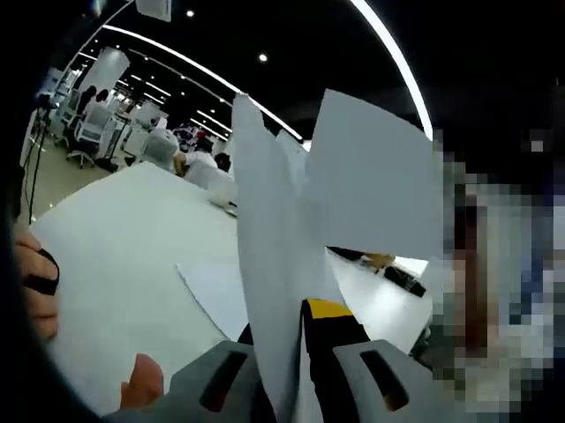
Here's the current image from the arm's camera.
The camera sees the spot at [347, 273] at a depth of 92.1 cm.
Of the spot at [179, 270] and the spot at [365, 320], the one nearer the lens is the spot at [179, 270].
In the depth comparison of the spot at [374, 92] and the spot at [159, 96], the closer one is the spot at [374, 92].
